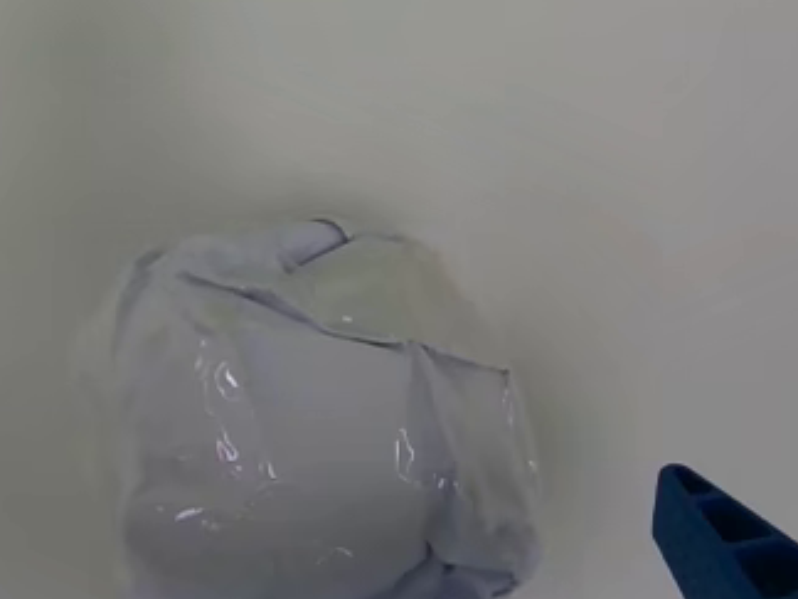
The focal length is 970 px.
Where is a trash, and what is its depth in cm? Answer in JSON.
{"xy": [321, 447], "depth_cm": 13.2}
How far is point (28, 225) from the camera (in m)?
0.192
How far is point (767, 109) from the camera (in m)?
0.213
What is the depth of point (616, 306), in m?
0.197
